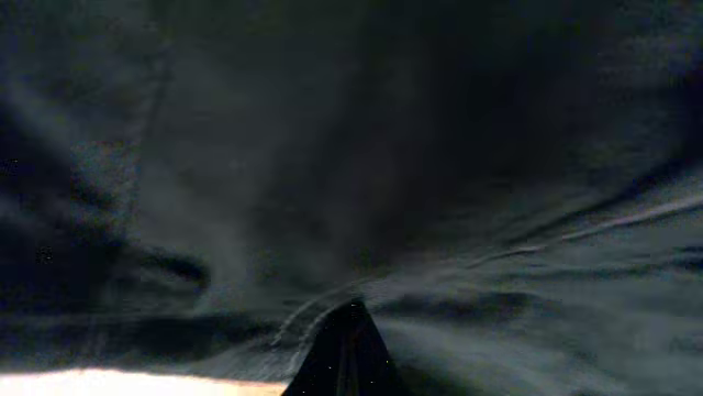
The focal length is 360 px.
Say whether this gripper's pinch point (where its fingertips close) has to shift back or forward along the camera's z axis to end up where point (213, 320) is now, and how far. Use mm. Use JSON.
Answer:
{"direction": "forward", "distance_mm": 24}

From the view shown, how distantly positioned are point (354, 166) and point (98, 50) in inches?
2.45

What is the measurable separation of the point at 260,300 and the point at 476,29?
0.319 ft

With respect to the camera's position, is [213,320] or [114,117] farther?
[213,320]

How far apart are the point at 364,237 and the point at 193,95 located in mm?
56

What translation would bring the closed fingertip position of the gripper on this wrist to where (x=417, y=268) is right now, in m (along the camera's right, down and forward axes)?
(0.021, -0.012, 0.015)

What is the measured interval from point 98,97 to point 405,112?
0.236 feet

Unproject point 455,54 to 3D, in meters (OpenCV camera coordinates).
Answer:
(0.021, -0.030, 0.075)

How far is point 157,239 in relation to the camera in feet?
0.34

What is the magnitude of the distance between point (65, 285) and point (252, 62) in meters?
0.09

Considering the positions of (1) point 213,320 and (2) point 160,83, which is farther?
(1) point 213,320

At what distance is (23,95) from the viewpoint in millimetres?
82

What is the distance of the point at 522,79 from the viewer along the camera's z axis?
0.08 meters

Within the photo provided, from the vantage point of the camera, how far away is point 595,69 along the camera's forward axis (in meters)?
0.08

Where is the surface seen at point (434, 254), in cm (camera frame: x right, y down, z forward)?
(2.4, 1.7, 10.7)

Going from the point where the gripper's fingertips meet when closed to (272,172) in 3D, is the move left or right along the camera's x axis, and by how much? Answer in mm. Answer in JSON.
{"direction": "left", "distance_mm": 20}

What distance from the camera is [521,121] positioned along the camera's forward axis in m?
0.08

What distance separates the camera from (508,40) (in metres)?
0.07

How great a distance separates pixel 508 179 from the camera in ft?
0.30

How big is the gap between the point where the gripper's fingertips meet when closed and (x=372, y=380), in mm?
37

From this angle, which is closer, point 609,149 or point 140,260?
point 609,149

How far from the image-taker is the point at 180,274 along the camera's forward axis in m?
0.11

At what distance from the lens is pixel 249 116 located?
0.08 metres

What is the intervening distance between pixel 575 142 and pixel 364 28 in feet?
0.19

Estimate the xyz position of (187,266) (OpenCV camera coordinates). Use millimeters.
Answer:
(-51, 21, 109)
